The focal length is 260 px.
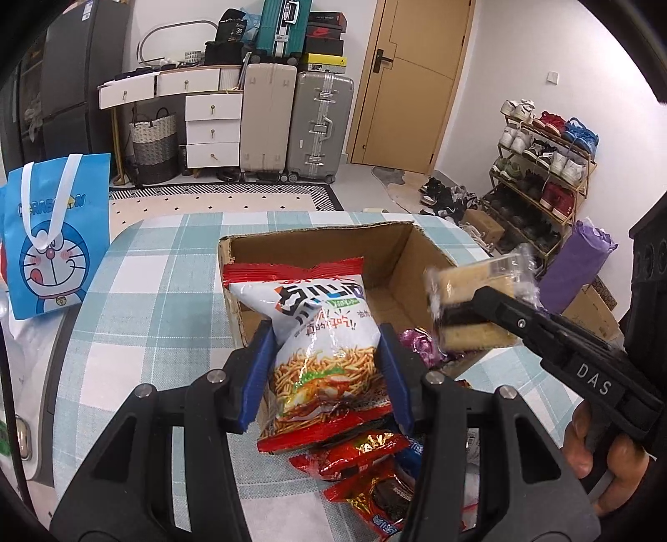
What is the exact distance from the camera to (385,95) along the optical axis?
1884 mm

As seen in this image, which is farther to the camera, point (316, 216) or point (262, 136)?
point (262, 136)

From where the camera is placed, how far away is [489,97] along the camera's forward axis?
1658 mm

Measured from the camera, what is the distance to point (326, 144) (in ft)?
5.220

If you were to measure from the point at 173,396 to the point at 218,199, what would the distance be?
1.614m

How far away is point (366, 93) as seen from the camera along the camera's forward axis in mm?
1843

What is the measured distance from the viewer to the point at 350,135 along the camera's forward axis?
209.6 centimetres

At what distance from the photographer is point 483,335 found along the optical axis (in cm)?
14.5

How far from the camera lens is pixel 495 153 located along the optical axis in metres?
1.765

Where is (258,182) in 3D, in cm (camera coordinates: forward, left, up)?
(172.5, 48.2, 56.1)

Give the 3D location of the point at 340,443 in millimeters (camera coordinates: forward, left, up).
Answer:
(159, -11, -138)

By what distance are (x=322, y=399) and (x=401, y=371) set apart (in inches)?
1.39

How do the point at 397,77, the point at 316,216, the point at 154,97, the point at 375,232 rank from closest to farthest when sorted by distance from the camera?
the point at 375,232 → the point at 316,216 → the point at 154,97 → the point at 397,77

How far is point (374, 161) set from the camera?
231.7 cm

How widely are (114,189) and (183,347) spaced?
6.554 feet

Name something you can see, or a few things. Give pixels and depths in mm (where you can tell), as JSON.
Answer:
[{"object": "blue Doraemon bag", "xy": [54, 234]}, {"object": "shoe rack", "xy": [542, 167]}, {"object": "open cardboard box", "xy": [317, 246], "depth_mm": 269}, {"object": "teal checked tablecloth", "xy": [167, 267], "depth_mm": 342}]

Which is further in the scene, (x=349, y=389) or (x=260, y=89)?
(x=260, y=89)

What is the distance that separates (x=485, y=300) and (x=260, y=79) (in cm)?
165.6
